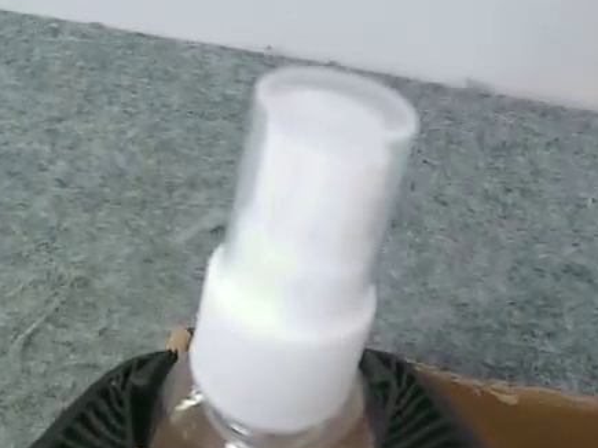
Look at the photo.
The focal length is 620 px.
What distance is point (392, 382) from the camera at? 11.2 cm, roughly.
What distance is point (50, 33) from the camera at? 36.9 cm, roughly.
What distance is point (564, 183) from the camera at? 35.9 cm, roughly.
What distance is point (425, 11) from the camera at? 37.1 cm, roughly.
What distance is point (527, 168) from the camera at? 36.6 cm, roughly.
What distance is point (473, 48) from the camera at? 38.6 cm, roughly.
